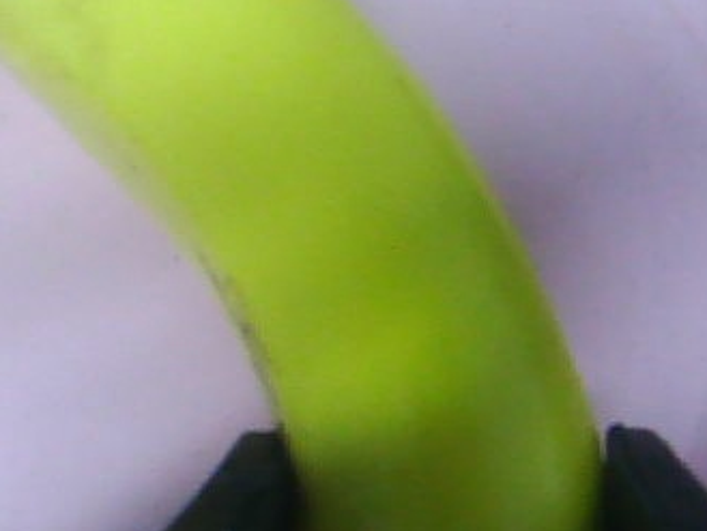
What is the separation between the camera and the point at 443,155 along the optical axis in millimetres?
119

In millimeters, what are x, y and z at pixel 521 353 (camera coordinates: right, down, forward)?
(18, 9, 110)

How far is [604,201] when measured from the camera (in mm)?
154

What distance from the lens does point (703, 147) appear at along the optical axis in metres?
0.15

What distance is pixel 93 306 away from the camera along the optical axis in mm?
156

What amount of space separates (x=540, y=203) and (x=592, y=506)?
0.06m

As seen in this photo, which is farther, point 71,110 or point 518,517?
point 71,110

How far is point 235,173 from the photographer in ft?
0.39

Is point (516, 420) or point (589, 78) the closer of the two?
point (516, 420)

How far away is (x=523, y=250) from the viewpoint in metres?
0.14

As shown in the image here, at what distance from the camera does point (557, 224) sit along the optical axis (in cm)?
15.3

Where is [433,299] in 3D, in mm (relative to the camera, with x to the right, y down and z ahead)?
(8, 4, 110)

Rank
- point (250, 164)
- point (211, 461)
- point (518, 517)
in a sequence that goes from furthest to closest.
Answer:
point (211, 461) → point (250, 164) → point (518, 517)

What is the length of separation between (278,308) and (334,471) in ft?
0.06

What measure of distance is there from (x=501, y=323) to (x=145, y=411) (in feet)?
0.20

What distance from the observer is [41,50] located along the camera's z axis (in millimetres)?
132

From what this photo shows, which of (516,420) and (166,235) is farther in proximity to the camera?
(166,235)

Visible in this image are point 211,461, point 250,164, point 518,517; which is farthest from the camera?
point 211,461

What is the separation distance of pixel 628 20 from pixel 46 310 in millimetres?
97

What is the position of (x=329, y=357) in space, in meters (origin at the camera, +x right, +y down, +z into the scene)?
(-0.002, 0.010, 0.112)

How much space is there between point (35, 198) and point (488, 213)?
0.241ft

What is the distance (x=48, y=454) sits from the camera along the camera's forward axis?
15.1cm
